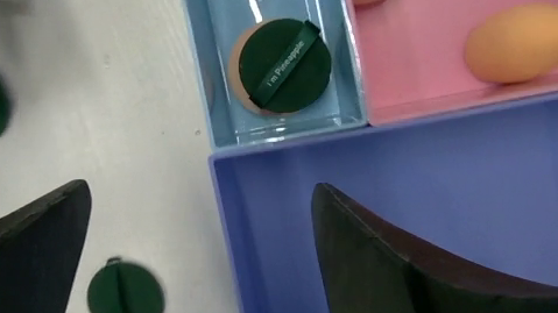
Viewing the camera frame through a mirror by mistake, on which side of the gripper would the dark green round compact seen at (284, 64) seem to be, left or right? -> Left.
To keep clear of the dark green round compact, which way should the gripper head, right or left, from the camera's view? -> Left.
